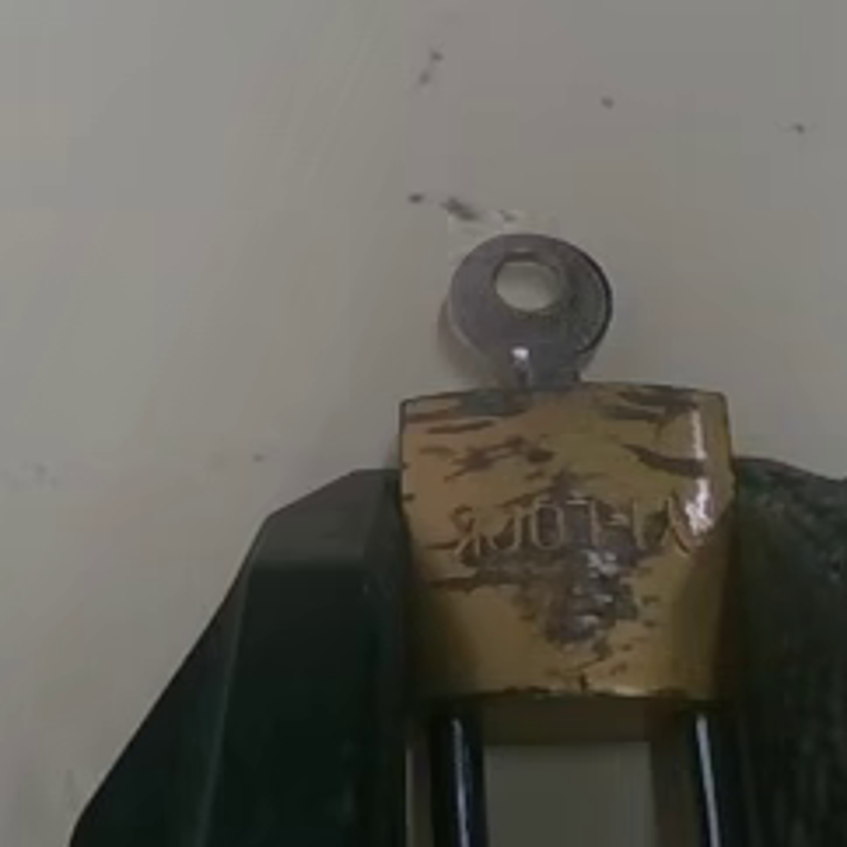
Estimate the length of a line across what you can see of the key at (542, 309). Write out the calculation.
Actual size ≈ 1.3 cm
Edges: (446, 309), (610, 309)
Apparent size = 610 − 446 = 164 px
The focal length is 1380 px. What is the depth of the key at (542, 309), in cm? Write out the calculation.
Depth = focal length × actual size / apparent size = 1380 × 1.3 / 164 = 10.9 cm
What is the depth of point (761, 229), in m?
0.12
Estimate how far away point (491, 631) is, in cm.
9.0
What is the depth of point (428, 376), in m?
0.11
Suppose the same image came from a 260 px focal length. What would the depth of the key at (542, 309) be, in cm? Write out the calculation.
Depth = focal length × actual size / apparent size = 260 × 1.3 / 164 = 2.1 cm
